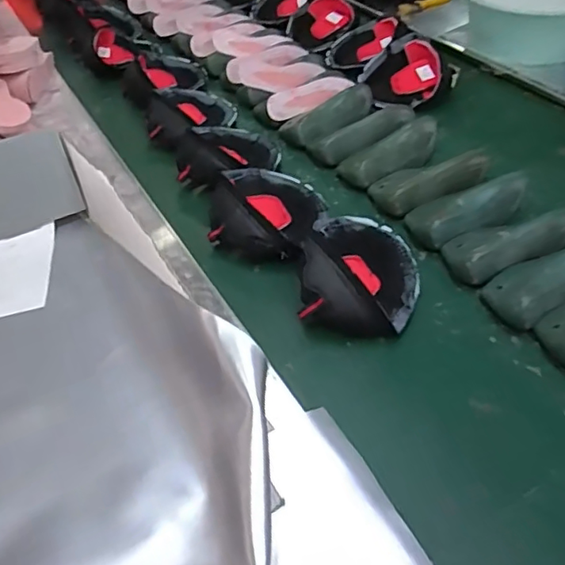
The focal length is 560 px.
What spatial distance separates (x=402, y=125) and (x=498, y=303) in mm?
389

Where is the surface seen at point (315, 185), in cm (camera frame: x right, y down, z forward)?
(5.7, -16.7, 96.1)

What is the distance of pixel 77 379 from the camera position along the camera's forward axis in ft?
2.082

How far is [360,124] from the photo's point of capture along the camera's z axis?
3.178 feet

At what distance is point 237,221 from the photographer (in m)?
0.808

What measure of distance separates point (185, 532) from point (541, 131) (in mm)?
920

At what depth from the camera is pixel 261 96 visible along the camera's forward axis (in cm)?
112.3

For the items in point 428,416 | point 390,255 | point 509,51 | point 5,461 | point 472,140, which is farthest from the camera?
point 509,51

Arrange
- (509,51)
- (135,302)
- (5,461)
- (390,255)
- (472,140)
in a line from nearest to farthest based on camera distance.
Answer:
(5,461) → (135,302) → (390,255) → (472,140) → (509,51)

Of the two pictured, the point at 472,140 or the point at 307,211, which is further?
the point at 472,140

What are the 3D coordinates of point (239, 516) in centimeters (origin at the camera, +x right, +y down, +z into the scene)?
(-3.8, 20.5, 50.7)

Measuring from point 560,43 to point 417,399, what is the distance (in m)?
0.927

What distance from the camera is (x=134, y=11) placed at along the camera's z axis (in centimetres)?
150.7

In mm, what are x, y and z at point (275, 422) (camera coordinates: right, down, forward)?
(-8, 146, 596)

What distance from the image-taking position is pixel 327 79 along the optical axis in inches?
42.40

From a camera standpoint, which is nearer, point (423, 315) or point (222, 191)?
point (423, 315)

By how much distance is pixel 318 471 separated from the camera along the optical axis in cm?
56.5

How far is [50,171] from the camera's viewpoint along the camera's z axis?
2.637ft

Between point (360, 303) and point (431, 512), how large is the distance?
247mm

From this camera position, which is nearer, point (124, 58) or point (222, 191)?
point (222, 191)

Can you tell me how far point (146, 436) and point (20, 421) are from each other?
14.1cm

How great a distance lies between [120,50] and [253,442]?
3.740 feet

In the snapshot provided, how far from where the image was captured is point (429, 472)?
1.976 ft
